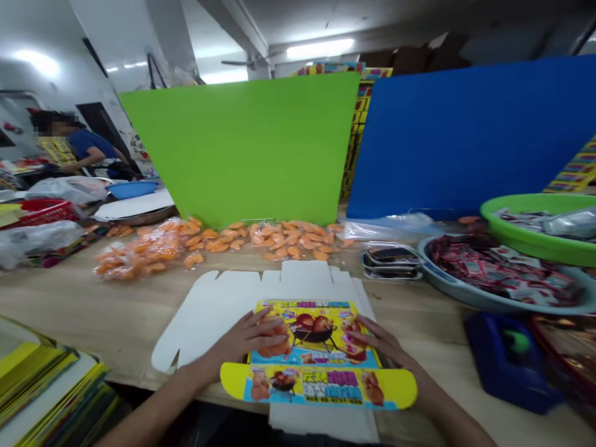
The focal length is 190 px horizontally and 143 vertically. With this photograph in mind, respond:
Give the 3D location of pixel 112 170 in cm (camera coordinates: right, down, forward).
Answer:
(-170.0, -64.8, 153.5)

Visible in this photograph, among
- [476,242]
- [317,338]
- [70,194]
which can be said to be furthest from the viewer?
[70,194]

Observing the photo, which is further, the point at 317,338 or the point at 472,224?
the point at 472,224

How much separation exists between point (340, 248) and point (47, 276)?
3.186 feet

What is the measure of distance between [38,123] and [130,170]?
656 mm

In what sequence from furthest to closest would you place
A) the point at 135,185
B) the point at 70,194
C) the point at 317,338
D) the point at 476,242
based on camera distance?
1. the point at 135,185
2. the point at 70,194
3. the point at 476,242
4. the point at 317,338

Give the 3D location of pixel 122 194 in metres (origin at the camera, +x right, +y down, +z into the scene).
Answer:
(-1.013, -0.221, 0.981)

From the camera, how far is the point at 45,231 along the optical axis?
1.861ft

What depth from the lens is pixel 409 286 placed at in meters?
0.562

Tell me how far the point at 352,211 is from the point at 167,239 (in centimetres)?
74.3

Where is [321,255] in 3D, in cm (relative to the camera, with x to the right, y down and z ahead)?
(7.1, 13.8, 65.7)

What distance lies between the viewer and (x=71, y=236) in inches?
26.15

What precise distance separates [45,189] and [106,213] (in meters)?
0.392

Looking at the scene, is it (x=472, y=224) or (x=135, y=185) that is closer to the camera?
(x=472, y=224)

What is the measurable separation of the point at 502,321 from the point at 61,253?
1.282 m

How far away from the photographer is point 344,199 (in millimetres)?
1129

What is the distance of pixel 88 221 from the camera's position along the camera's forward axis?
2.628 ft

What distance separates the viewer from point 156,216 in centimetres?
85.0

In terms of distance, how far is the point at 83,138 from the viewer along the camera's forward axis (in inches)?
51.98

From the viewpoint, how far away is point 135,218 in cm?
81.0

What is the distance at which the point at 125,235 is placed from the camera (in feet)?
2.605

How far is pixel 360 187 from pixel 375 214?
173 mm
